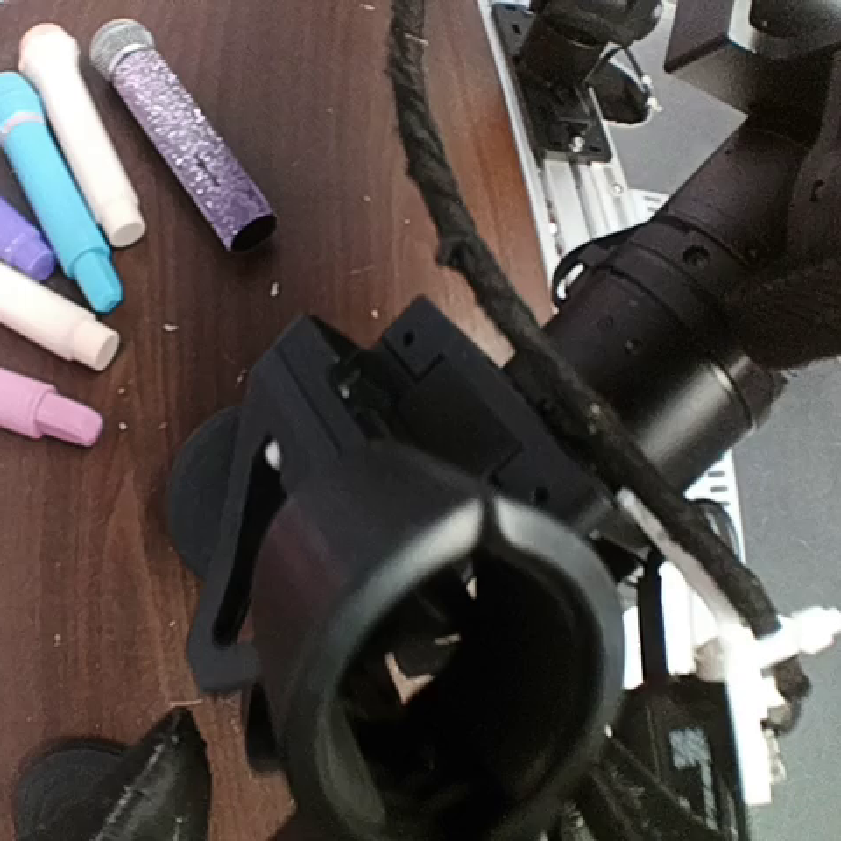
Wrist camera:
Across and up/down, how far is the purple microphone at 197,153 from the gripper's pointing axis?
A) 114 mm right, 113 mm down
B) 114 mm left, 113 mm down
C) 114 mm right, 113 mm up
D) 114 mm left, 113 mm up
D
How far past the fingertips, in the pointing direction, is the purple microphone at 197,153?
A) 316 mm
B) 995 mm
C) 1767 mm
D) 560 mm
A
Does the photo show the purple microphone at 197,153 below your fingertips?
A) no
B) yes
A
